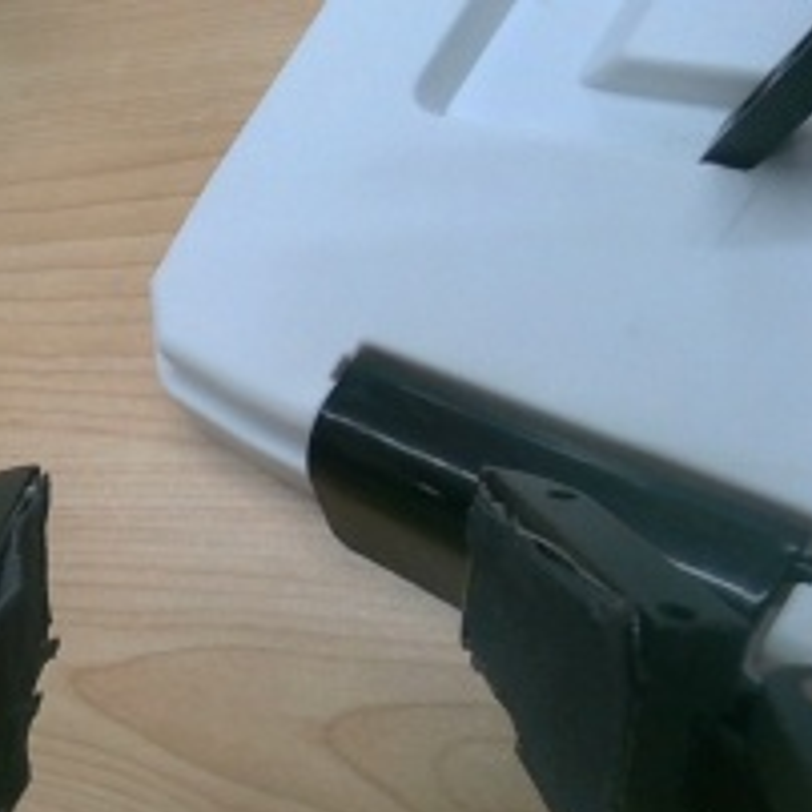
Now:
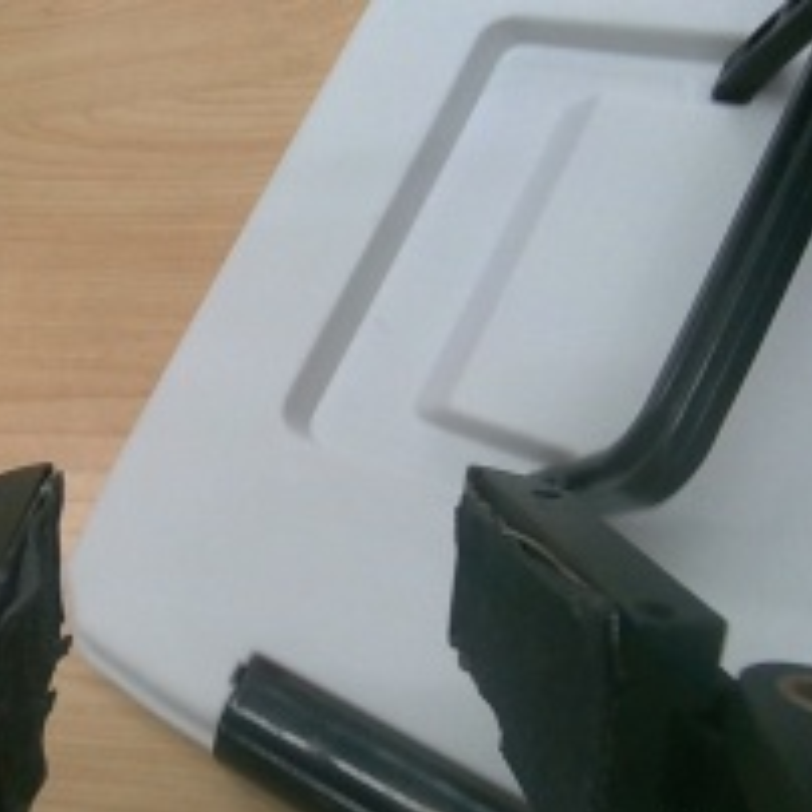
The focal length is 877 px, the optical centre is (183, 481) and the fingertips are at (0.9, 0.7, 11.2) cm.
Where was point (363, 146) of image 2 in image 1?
out of view
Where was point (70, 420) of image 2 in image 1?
[170, 184]
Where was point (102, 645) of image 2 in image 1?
[184, 356]
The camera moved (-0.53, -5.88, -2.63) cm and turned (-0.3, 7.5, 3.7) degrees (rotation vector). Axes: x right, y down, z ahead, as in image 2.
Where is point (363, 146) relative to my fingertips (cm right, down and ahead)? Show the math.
In image 1: out of view, so can't triangulate
Depth by eye ≈ 20.4 cm
Right of the camera = (x - centre x) · depth / focal length = (363 - 183) · 20.4 / 877 = 4.2 cm
Down from the camera = (y - centre y) · depth / focal length = (146 - 481) · 20.4 / 877 = -7.8 cm
Offset = (right, down, depth) - fingertips = (4.2, -7.8, 20.4) - (0.9, 0.7, 11.2) = (3.3, -8.5, 9.2) cm
Between the fingers? no
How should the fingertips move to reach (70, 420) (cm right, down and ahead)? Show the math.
In image 1: (170, 184)
Lens distortion: small
Without the rotation = (170, 184) rotated by (0.3, -7.5, -3.7) degrees = (35, 180)
Parallax in y = 180 - 420 = -240 px
Pixels from centre = 180 - 481 = -301 px
Depth = (focal length · move down - pixels from centre · move ahead) / parallax = (877 · (-5.88) - (-301) · (-2.63)) / (-240) = (-5156.76 - 791.63) / (-240) = -5948.39 / (-240) = 24.8 cm
Right of the camera = (x - centre x) · depth / focal length = (70 - 183) · 24.8 / 877 = -3.2 cm
Down from the camera = (y - centre y) · depth / focal length = (420 - 481) · 24.8 / 877 = -1.7 cm
Offset = (right, down, depth) - fingertips = (-3.2, -1.7, 24.8) - (0.9, 0.7, 11.2) = (-4.1, -2.4, 13.6) cm
Between the fingers? no
